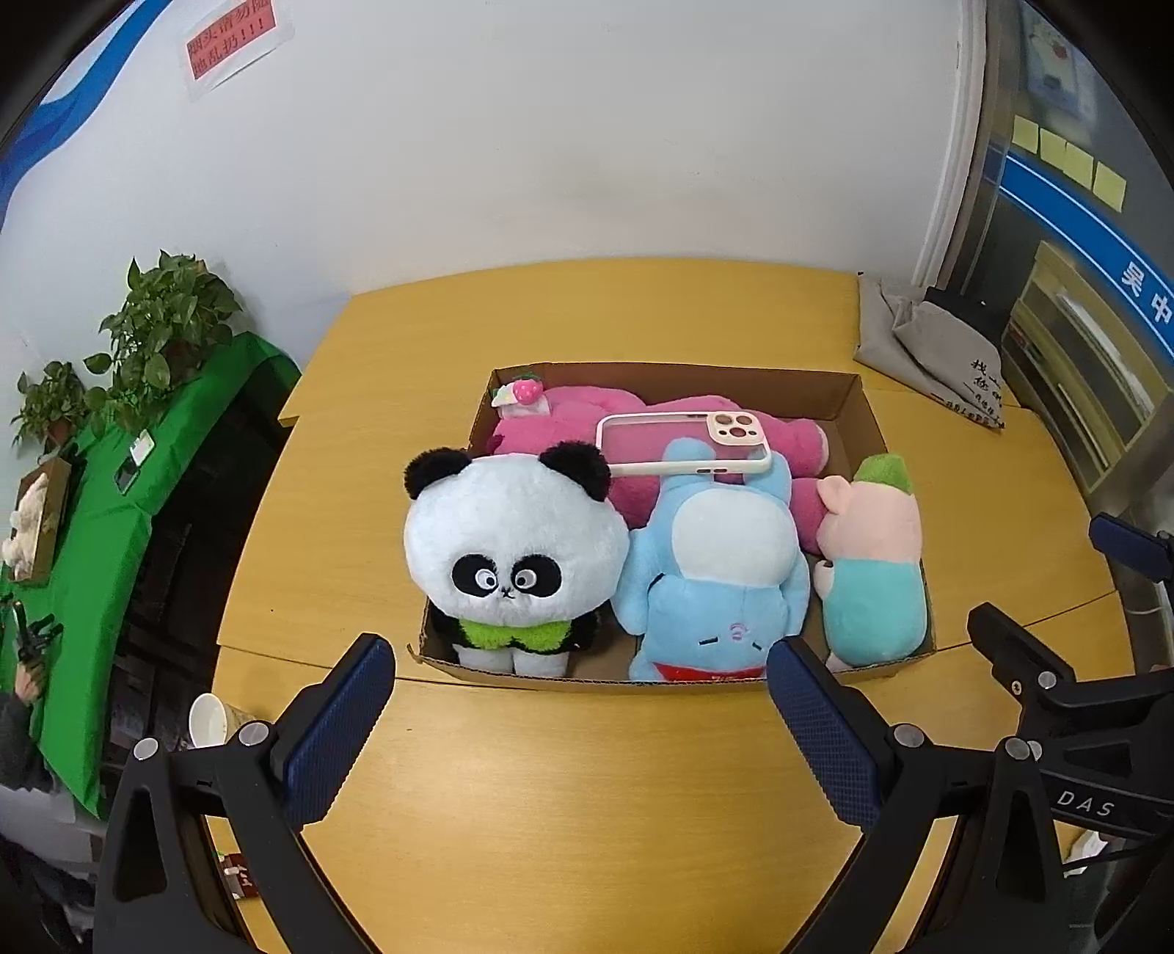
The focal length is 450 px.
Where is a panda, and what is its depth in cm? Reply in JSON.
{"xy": [515, 544], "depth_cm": 29.1}
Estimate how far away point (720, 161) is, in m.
0.621
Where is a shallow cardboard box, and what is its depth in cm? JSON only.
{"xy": [833, 398], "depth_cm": 50.2}
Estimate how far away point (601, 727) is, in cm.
36.9
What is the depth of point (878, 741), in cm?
6.5
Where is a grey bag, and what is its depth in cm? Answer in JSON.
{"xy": [910, 339], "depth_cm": 56.2}
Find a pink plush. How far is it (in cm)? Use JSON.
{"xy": [577, 409], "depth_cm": 42.3}
